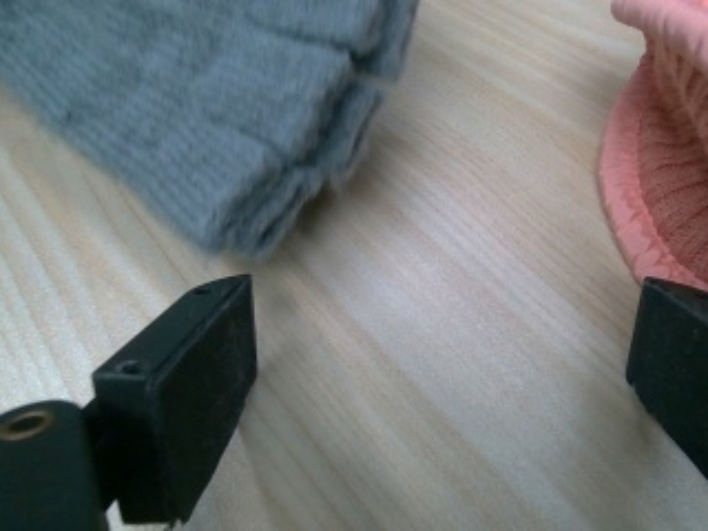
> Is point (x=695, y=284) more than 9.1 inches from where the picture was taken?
No.
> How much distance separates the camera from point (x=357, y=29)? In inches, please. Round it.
Roughly 4 inches from the viewpoint.
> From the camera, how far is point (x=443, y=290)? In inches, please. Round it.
4 inches from the camera.
